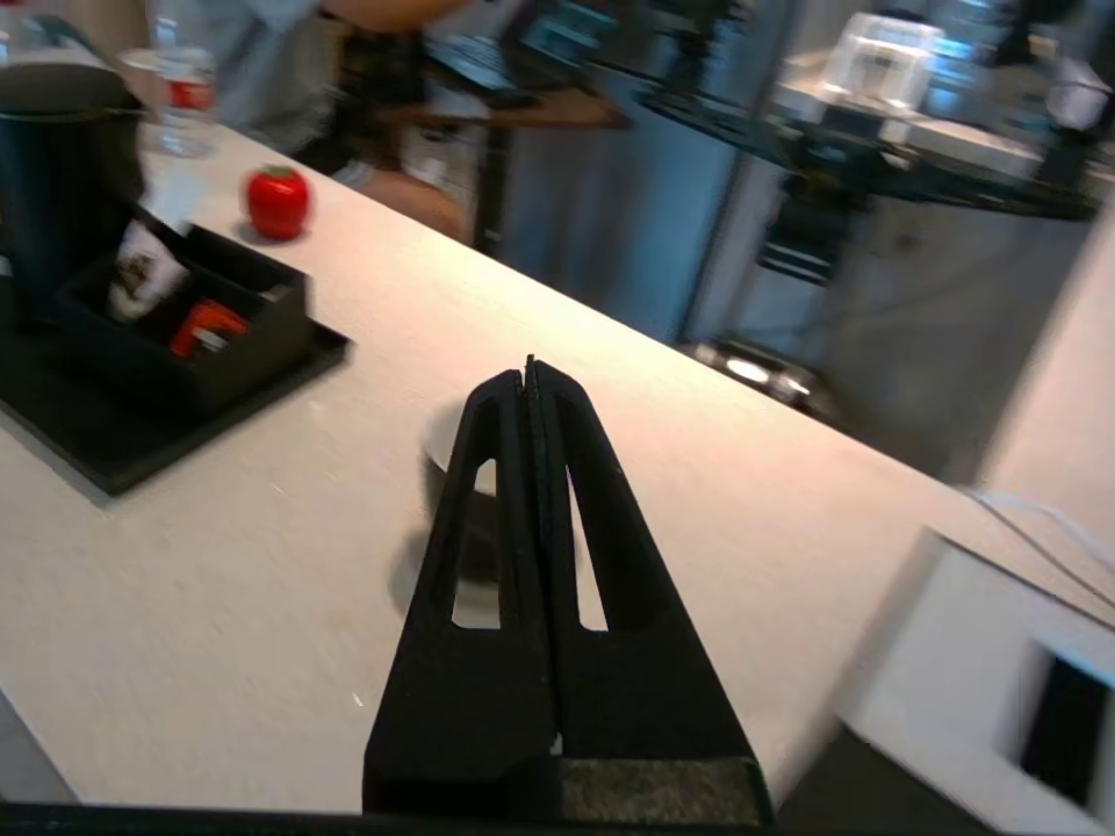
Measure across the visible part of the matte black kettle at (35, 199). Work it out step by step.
Actual size ≈ 20.6 cm
Endpoints: (23, 64), (46, 321)
Size in the image = sqrt((46 - 23)^2 + (321 - 64)^2) = 258 px
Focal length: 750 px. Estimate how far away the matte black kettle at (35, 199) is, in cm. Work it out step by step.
Distance = focal length * actual size / size in the image = 750 * 20.6 / 258 = 59.9 cm
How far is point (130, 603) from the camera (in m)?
0.45
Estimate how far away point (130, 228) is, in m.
0.64
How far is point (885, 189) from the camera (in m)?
1.24
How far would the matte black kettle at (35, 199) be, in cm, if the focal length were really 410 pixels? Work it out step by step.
Distance = focal length * actual size / size in the image = 410 * 20.6 / 258 = 32.7 cm
